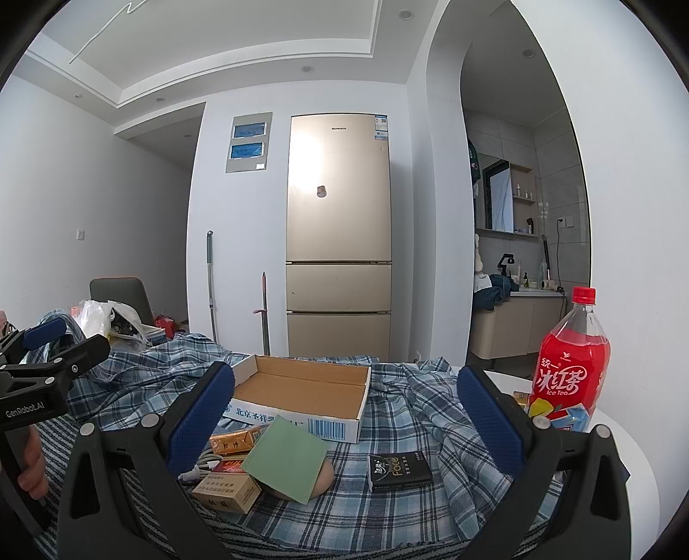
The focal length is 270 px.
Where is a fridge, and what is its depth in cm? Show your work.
Position in the image: (338, 175)
Endpoints: (286, 236), (390, 237)
Apparent size = sqrt((390 - 286)**2 + (237 - 236)**2) = 104 px
Real size ~ 51.6 cm
Distance = focal length * real size / apparent size = 270 * 51.6 / 104 = 134.0 cm
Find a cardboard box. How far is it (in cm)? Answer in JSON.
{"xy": [221, 490], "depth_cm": 15.8}
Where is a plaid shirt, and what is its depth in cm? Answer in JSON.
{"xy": [412, 409], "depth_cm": 37.4}
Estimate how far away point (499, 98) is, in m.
1.443
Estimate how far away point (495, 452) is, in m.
0.066
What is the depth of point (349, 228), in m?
1.274
